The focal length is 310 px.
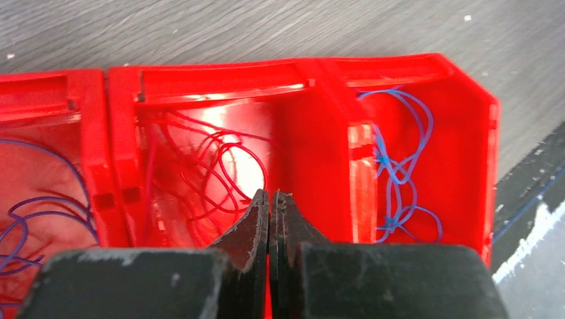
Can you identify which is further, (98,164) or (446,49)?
(446,49)

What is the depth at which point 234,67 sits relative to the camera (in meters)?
0.178

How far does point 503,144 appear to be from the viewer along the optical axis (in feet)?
1.160

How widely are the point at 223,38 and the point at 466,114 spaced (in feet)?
0.606

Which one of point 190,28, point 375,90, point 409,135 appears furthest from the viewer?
point 409,135

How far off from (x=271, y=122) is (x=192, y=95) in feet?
0.254

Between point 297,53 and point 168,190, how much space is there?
13.6 cm

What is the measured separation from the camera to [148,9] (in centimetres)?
18.6

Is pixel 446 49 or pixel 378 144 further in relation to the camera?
pixel 446 49

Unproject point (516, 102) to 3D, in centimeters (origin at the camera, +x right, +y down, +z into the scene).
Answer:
(26.8, -6.5, 35.2)

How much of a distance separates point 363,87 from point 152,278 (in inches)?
8.04

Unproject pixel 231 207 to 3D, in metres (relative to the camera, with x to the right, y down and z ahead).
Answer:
(-0.037, 0.035, 0.226)

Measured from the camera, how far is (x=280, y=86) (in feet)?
0.587

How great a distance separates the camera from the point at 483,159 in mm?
224

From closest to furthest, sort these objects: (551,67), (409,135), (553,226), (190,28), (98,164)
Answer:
1. (98,164)
2. (190,28)
3. (409,135)
4. (551,67)
5. (553,226)

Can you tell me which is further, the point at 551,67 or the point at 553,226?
the point at 553,226

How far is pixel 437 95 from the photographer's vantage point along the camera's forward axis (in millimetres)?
246

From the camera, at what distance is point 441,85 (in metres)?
0.240

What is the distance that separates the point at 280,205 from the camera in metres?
0.119

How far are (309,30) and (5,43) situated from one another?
0.609ft

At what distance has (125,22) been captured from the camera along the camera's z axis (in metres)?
0.182

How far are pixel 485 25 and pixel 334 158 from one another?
0.839ft

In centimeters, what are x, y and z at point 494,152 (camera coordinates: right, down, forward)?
(15.3, -0.5, 22.2)
